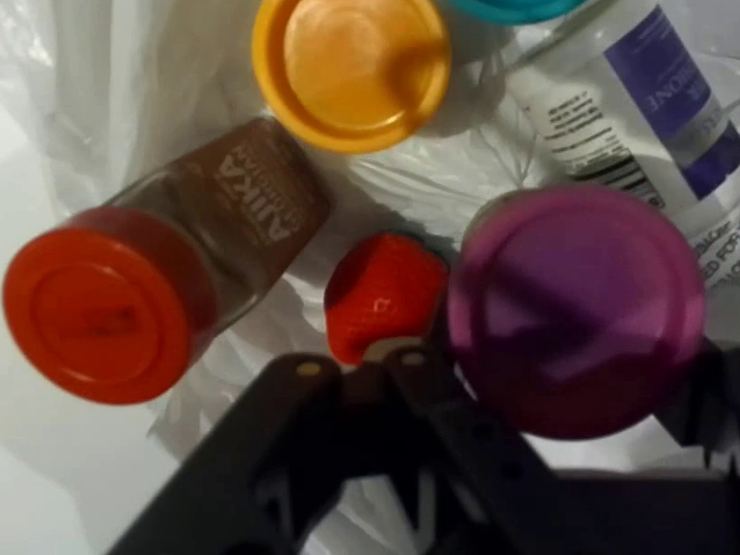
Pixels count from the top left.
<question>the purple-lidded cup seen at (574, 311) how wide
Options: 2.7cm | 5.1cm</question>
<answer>5.1cm</answer>
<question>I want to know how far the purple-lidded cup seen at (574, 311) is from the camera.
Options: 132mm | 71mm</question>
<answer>132mm</answer>
